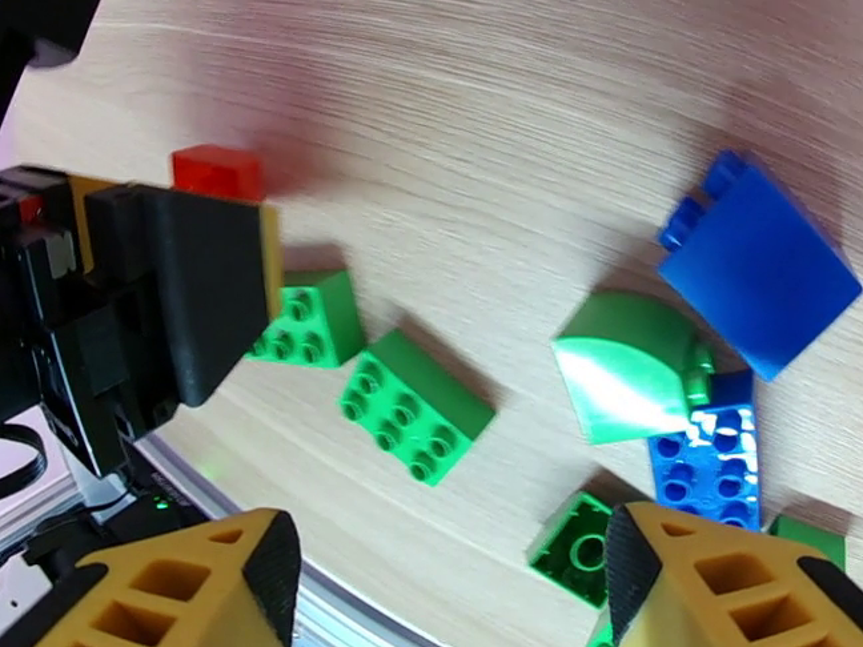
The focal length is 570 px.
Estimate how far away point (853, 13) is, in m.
0.098
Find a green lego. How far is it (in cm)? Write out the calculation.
Position in the image: (409, 404)
Opposite edges: (359, 363), (463, 452)
Apparent size = √((463 - 359)² + (452 - 363)²) = 137 px
Physical size ≈ 4.6 cm
Depth = focal length × physical size / apparent size = 570 × 4.6 / 137 = 19.1 cm
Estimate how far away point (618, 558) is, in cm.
8.3
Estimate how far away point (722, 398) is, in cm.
13.1
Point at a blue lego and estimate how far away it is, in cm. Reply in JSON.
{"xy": [750, 262], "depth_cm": 10.4}
